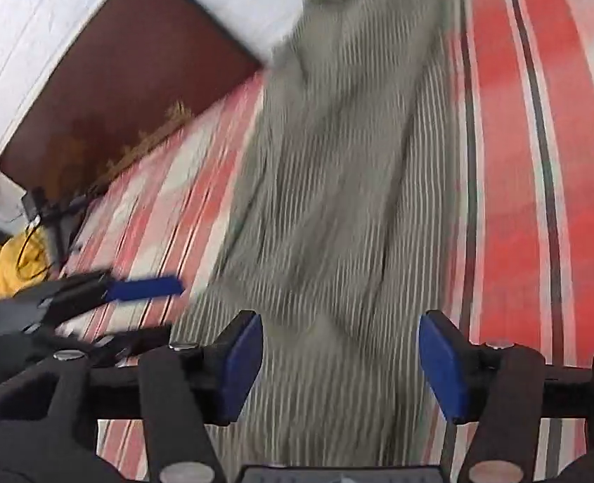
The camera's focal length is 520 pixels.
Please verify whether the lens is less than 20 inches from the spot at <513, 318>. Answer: Yes
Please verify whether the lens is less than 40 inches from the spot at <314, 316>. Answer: Yes
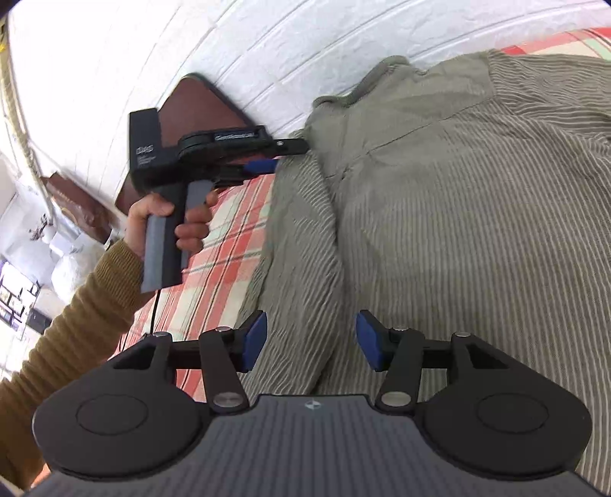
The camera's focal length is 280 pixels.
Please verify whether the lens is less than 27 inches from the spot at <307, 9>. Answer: Yes
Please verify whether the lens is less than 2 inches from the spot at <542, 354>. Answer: No
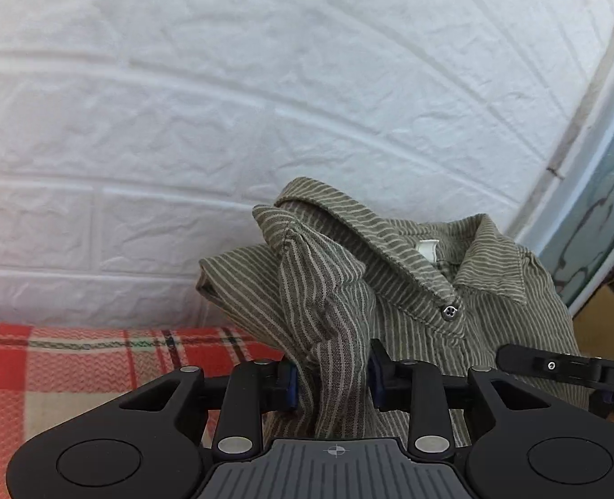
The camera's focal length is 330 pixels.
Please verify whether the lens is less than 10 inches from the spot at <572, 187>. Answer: No
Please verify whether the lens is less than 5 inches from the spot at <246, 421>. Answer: Yes
